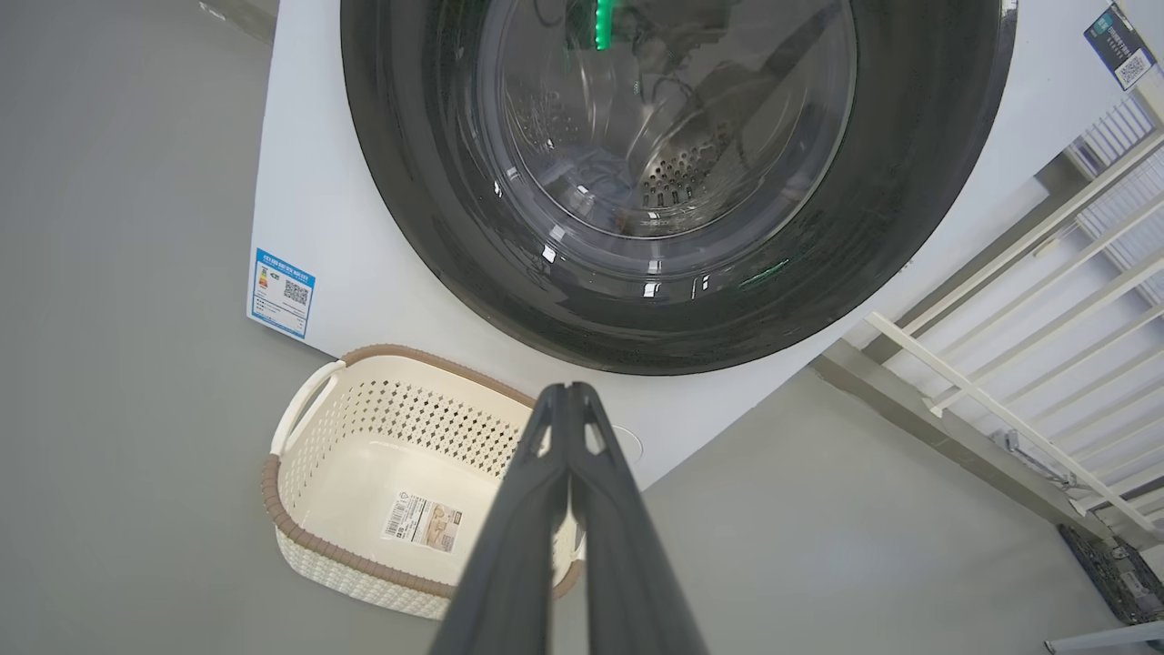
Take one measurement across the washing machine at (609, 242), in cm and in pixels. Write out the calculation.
Actual span ≈ 65.7 cm
Endpoints: (252, 242), (952, 242)
Apparent span = 952 - 252 = 700 px
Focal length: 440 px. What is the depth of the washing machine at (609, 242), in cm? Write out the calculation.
Distance from the camera = focal length * actual span / apparent span = 440 * 65.7 / 700 = 41.3 cm
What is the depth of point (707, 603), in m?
0.570
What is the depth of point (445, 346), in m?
0.498
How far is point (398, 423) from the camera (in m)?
0.503
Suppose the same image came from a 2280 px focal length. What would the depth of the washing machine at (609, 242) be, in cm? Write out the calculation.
Distance from the camera = focal length * actual span / apparent span = 2280 * 65.7 / 700 = 214.0 cm
